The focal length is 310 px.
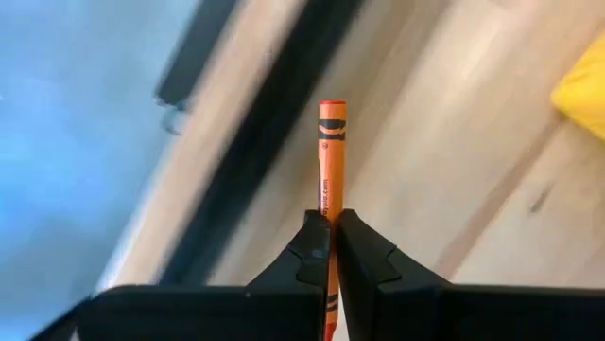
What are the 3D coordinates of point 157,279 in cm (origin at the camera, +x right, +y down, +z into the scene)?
(-6.5, 4.7, 13.4)

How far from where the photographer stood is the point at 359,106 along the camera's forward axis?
0.128 m

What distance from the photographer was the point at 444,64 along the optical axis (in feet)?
0.402

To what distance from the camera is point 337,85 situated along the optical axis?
0.127m

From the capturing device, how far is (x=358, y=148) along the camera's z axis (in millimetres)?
131

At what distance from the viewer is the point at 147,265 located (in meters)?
0.136

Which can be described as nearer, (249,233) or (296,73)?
(296,73)

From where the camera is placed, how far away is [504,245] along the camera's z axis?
133 millimetres

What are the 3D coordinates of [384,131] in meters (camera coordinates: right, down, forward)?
(0.034, -0.018, 0.129)

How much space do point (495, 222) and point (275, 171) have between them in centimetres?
9.8

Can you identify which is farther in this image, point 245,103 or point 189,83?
point 189,83

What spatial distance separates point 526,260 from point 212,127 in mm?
146

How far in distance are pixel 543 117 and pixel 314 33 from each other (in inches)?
3.86

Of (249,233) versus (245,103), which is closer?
(245,103)

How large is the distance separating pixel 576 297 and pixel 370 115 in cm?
10.1

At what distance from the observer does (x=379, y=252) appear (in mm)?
72

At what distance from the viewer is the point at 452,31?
120 mm
